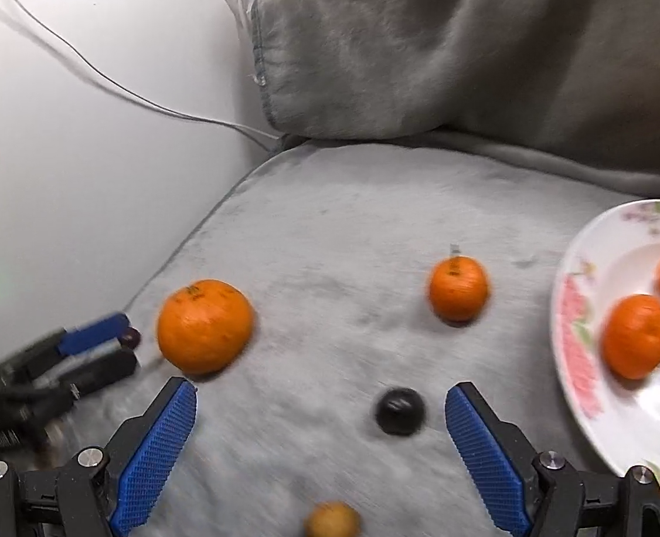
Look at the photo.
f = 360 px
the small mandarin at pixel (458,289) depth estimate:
18.5 centimetres
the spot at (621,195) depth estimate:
20.1 centimetres
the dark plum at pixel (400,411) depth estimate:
16.0 centimetres
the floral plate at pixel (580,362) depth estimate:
13.1 centimetres
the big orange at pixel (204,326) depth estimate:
22.0 centimetres
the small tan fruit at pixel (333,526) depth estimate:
12.9 centimetres
